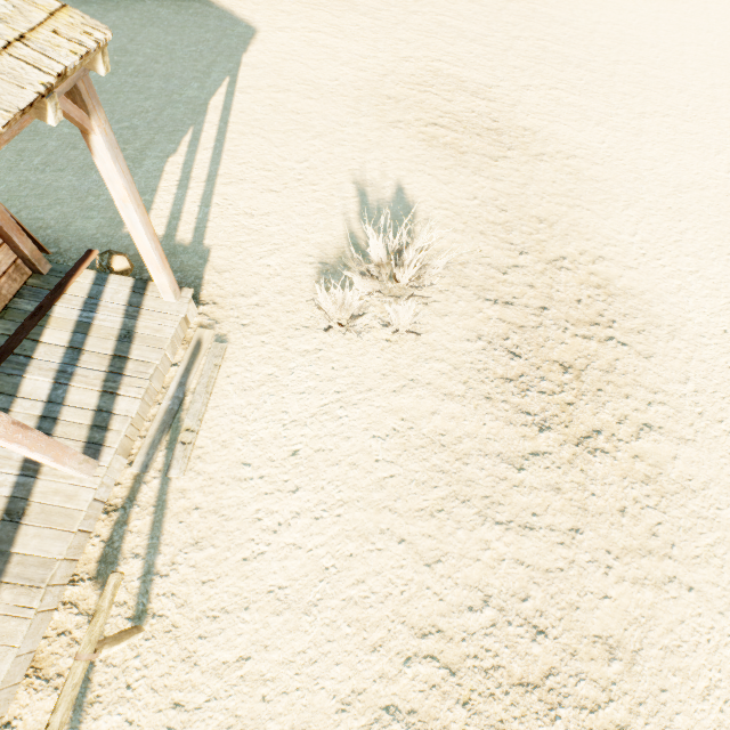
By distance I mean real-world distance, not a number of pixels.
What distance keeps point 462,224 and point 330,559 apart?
649 centimetres

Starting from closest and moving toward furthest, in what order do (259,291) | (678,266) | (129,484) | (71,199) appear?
(129,484) < (259,291) < (71,199) < (678,266)

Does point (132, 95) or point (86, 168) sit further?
point (132, 95)

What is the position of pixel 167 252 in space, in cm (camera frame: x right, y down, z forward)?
(-325, -185, 600)

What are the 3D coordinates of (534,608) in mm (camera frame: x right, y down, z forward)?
(1956, 2812, 4215)

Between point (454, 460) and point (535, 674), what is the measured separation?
92.9 inches

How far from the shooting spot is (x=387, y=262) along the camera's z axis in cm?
616

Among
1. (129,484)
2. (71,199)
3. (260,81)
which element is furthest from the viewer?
(260,81)

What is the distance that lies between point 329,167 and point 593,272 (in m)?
5.82

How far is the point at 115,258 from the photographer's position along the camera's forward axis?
521 cm

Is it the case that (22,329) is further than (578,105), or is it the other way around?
(578,105)

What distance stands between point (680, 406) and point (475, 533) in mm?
4260

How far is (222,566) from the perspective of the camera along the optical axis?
399cm

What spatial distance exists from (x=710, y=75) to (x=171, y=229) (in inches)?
782

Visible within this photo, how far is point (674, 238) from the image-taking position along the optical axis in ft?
27.0

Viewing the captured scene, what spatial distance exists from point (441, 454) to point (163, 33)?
12518 millimetres

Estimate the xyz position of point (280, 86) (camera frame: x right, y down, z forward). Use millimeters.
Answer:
(-2104, -6906, 9039)

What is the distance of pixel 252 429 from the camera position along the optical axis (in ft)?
15.6

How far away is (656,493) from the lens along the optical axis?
5.13 meters

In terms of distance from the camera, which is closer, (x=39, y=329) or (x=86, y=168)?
(x=39, y=329)

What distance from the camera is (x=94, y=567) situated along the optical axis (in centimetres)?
383

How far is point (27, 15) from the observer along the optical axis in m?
2.41

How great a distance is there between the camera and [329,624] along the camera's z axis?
3871mm
